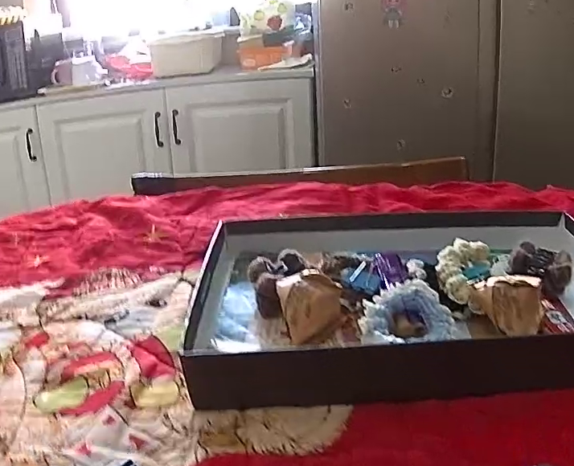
The distance from the camera to the surface at (364, 65) is 144.5 cm.
When the surface at (67, 173) and the surface at (277, 324) are compared by camera distance, the farther is the surface at (67, 173).
The z-distance from the camera to the surface at (146, 267) is 54.6 cm.
